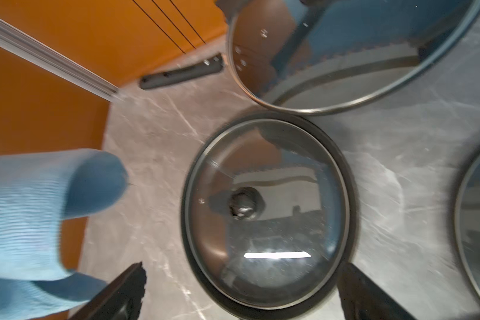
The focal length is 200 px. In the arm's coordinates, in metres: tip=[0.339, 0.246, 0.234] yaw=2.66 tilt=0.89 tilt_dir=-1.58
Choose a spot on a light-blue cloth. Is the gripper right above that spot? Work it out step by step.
Light-blue cloth: at (24, 191)
Going straight down, the gripper lands at: (317, 246)
Error right in the image ≈ -0.146 m
Error up in the image ≈ 0.041 m
Image right, in the arm's axes = (cos(yaw), sin(yaw)) = (cos(2.66), sin(2.66)) = (-0.886, 0.463)
Image up, in the arm's axes = (-sin(yaw), cos(yaw)) = (-0.463, -0.886)
Move = error right * image right + error up * image up = -0.146 * (-0.886, 0.463) + 0.041 * (-0.463, -0.886) = (0.110, -0.104) m
Goal = tip + move = (0.339, 0.246) + (0.110, -0.104) = (0.449, 0.142) m
Length of the move = sqrt(0.110^2 + (-0.104)^2) = 0.151 m
Lined up (within 0.02 m)? 0.151 >= 0.02, so no
